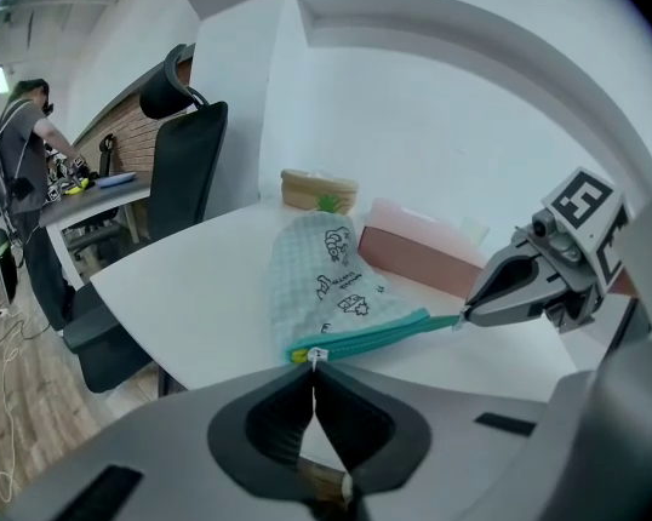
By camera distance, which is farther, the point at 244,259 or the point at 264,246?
the point at 264,246

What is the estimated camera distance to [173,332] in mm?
113

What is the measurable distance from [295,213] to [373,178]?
0.356 metres

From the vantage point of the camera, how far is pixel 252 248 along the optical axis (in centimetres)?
25.6

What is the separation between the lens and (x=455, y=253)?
248 millimetres

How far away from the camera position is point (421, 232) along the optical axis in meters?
0.301

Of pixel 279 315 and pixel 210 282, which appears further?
pixel 210 282

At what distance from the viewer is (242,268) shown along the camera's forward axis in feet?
0.689

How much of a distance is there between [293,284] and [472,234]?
2.003 feet

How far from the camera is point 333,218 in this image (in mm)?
200

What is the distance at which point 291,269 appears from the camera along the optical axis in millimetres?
163

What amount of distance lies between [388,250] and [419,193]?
0.467 meters

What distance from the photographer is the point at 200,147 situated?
0.364m

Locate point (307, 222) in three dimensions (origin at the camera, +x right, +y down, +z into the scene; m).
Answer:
(-0.020, -0.041, 0.194)

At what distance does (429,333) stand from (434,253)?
118mm

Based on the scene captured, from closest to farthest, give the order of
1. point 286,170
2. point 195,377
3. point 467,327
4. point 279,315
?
point 195,377 < point 279,315 < point 467,327 < point 286,170

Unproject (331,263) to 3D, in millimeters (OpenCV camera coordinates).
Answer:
(5, 3, 171)

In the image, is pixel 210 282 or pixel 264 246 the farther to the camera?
pixel 264 246

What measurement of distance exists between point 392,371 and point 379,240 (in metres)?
0.177

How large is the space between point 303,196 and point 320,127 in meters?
0.348

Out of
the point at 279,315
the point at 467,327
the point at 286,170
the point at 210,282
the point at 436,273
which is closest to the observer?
the point at 279,315

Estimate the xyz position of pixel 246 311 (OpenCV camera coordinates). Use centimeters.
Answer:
(-7.3, 4.7, 15.3)

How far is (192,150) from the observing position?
15.03 inches
